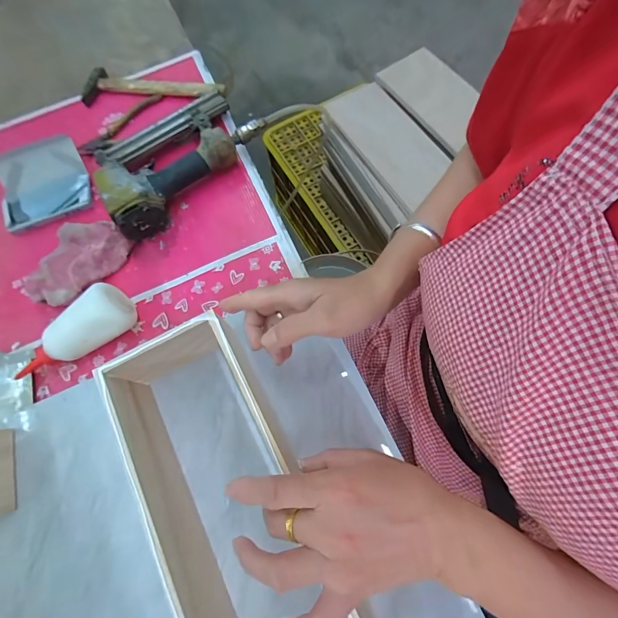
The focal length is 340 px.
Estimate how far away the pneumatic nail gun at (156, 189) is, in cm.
49.6
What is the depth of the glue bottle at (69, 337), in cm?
40.8
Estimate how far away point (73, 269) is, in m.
0.449
